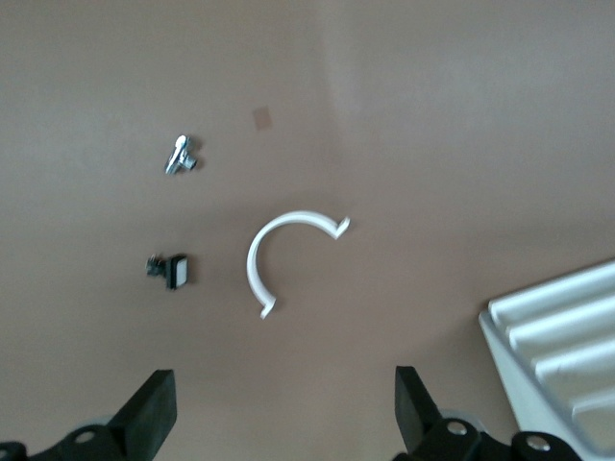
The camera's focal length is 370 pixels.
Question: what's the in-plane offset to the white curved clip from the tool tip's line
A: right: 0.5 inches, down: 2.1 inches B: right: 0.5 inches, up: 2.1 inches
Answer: B

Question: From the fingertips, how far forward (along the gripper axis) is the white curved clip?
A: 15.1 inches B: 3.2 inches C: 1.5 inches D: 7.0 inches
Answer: A

